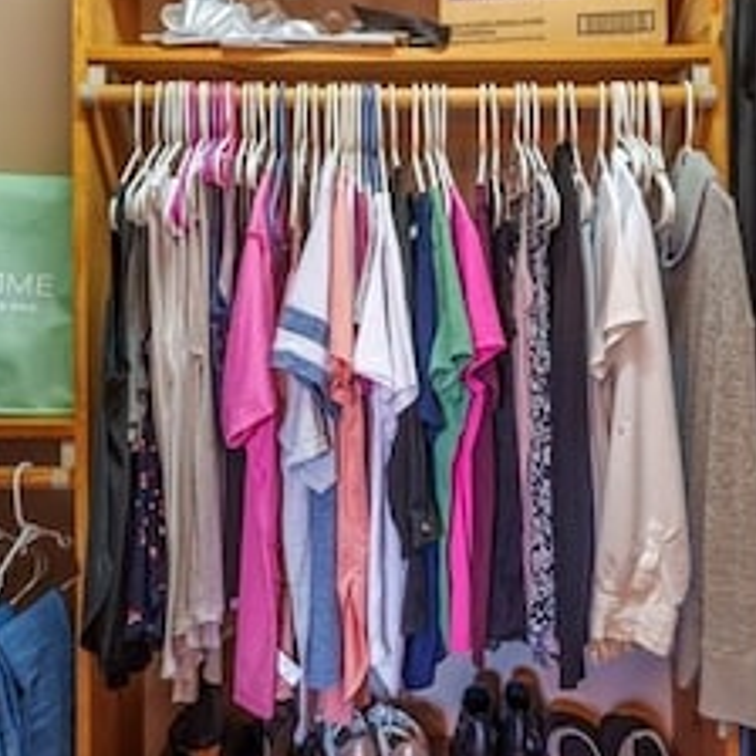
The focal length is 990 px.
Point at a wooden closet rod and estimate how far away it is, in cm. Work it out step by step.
Pixel: (410, 92)
Edge pixels: (72, 92), (713, 92)
Size in the image = 713 - 72 = 641 px
Real size ~ 89.9 cm
Distance from the camera = focal length * real size / size in the image = 990 * 89.9 / 641 = 138.8 cm
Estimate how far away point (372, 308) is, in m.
1.278
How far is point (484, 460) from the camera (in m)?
1.313
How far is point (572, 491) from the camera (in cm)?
130.4
